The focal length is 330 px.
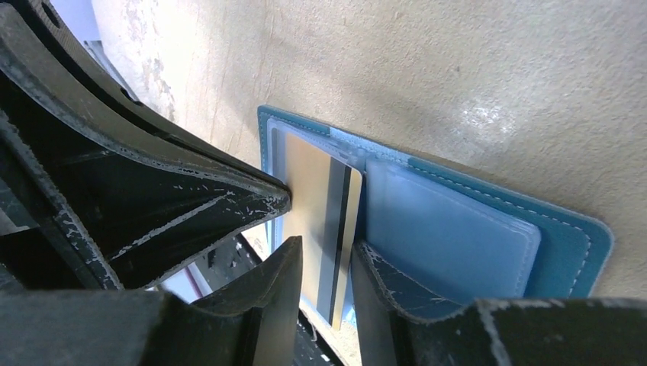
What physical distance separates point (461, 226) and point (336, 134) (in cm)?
6.3

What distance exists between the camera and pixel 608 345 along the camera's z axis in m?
0.03

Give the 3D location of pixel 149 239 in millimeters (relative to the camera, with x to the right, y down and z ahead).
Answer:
(-72, 21, 132)

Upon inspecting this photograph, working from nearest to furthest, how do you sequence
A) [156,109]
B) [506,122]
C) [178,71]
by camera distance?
[506,122], [178,71], [156,109]

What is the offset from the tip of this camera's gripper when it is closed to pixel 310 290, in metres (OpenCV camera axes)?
(-0.009, 0.030, 0.032)

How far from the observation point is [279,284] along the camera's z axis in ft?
0.28

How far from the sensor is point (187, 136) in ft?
0.44

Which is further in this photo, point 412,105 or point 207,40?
point 207,40

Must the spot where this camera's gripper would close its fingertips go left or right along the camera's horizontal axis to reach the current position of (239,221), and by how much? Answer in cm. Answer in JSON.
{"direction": "left", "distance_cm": 4.0}

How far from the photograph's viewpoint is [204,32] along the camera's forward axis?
20.5 cm

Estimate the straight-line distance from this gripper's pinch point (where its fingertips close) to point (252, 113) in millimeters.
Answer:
92

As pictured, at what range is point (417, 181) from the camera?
114 millimetres

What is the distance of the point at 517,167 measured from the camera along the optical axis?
9.0 centimetres

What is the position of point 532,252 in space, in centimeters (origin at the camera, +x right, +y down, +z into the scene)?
(5.6, 1.8, 9.0)

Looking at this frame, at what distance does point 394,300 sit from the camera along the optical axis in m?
0.08

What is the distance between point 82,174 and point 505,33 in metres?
0.13

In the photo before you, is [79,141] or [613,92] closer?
[613,92]

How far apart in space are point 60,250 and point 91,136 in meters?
0.04

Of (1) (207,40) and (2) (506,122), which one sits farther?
(1) (207,40)

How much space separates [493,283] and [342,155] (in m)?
0.07

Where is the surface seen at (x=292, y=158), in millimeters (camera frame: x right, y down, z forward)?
(-18, -14, 161)

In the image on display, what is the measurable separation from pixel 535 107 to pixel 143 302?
9.2 centimetres

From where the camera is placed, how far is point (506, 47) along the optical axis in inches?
3.28

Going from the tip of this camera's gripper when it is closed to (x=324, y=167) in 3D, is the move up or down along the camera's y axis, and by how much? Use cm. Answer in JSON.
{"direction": "up", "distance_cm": 3.5}

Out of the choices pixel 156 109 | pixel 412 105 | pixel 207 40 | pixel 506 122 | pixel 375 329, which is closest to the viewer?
pixel 375 329

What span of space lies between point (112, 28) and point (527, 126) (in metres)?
0.45

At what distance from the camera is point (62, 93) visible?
85mm
